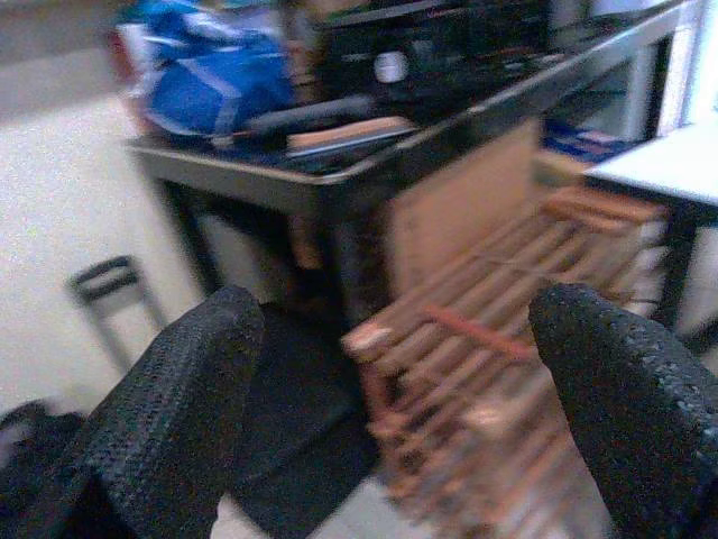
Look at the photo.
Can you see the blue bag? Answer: yes
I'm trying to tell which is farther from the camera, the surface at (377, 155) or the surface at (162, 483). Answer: the surface at (377, 155)
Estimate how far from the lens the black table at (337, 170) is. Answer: ~554mm
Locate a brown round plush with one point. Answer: brown round plush not visible
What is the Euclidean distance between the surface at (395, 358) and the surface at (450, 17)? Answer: ~707mm
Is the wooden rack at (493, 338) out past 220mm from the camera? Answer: yes
